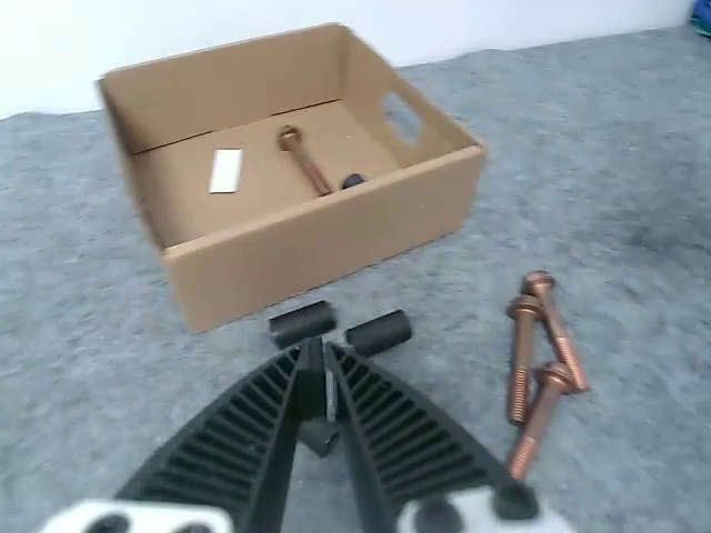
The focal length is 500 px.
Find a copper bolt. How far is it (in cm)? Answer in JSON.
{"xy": [553, 376], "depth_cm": 26.2}
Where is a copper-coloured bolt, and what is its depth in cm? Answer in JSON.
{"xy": [539, 282], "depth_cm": 30.1}
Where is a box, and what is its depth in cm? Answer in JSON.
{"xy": [242, 250], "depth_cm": 25.4}
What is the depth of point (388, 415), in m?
0.10
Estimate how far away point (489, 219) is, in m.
0.35
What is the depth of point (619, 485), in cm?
23.9
